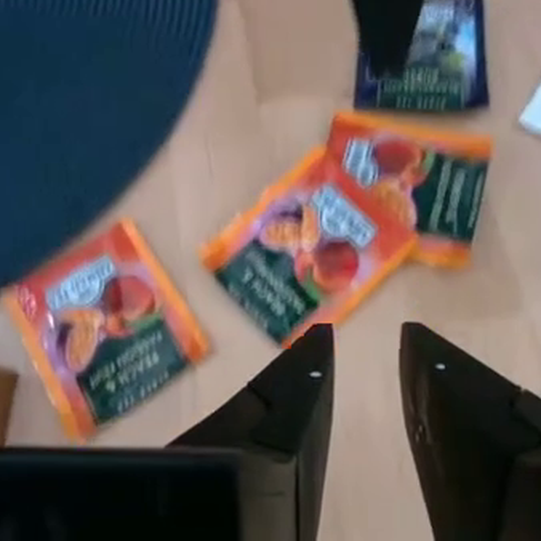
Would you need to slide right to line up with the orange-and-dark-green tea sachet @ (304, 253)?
no
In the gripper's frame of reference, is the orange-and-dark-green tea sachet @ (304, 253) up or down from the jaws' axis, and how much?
0.8 inches down
